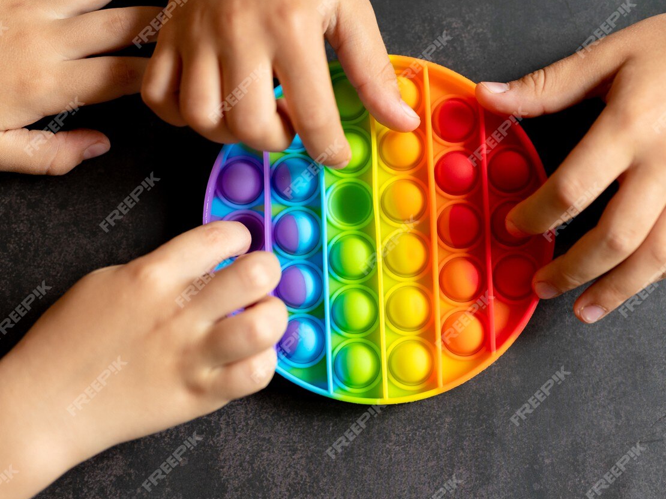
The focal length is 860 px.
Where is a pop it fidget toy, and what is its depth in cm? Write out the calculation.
Position in the image: (393, 242)
Edges: (350, 400), (441, 66)
Apparent size = √((441 − 350)² + (400 − 66)²) = 346 px
Actual size ≈ 12.5 cm
Distance from the camera = focal length × actual size / apparent size = 860 × 12.5 / 346 = 31.1 cm
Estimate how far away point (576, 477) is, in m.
0.321
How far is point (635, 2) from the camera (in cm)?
33.5
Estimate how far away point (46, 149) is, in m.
0.316
